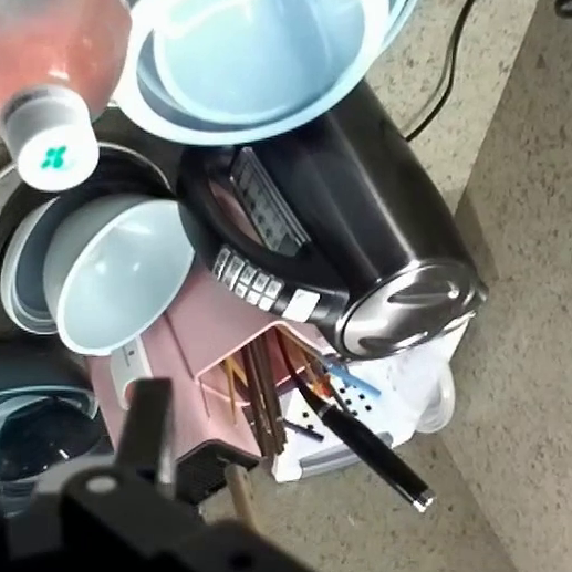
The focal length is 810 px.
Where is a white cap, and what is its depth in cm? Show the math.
Position in the image: (48, 133)
Edges: (31, 89), (73, 186)
Size in the image = √((73 − 31)² + (186 − 89)²) = 106 px
Physical size ≈ 3.7 cm
Depth = focal length × physical size / size in the image = 810 × 3.7 / 106 = 28.3 cm
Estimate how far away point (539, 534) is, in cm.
100.1
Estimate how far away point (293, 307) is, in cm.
57.7
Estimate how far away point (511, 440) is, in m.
1.00
